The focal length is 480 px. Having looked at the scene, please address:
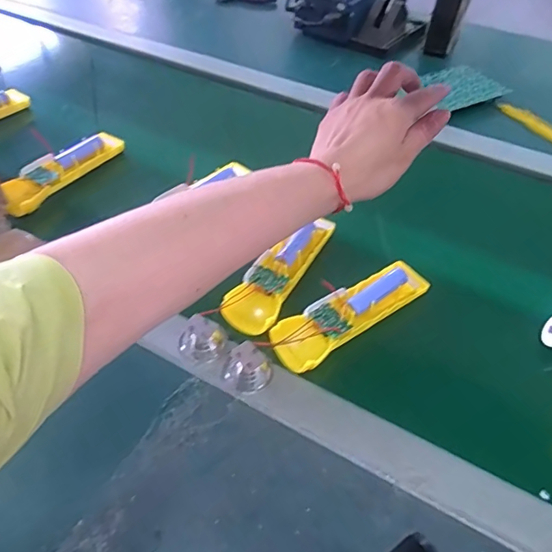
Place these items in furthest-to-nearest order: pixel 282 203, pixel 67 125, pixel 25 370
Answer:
pixel 67 125
pixel 282 203
pixel 25 370

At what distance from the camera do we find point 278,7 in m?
0.952

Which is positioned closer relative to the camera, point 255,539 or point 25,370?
point 25,370

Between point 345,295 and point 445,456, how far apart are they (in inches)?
6.28

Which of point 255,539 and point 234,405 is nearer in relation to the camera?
point 255,539

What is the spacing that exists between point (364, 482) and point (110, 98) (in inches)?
25.25

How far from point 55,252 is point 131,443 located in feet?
0.656

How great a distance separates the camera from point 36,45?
1.058 meters

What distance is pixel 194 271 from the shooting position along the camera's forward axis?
277 mm

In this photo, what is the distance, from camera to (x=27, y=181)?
0.548 m

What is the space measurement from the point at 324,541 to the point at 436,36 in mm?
771

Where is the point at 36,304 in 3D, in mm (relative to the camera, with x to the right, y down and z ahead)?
(-109, 13, 217)

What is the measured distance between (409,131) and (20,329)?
0.960 ft

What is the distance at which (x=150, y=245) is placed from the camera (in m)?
0.257

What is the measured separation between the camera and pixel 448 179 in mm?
553

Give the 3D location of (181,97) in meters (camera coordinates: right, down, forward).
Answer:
(-0.143, -0.270, 0.721)

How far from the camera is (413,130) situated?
1.191 ft

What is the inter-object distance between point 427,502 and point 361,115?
0.289m

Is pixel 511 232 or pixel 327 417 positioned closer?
pixel 327 417

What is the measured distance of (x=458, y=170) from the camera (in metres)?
0.560

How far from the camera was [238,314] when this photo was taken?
1.452 feet

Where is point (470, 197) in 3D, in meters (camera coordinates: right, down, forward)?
(0.223, -0.090, 0.546)

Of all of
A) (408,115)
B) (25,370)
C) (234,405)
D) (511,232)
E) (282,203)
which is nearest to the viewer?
(25,370)
